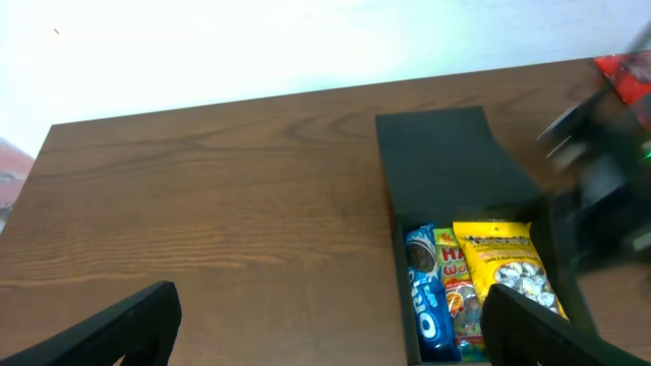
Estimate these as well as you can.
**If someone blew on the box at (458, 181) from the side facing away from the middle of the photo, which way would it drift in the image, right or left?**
Left.

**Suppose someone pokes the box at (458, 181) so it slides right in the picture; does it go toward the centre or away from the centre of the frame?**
Away from the centre.

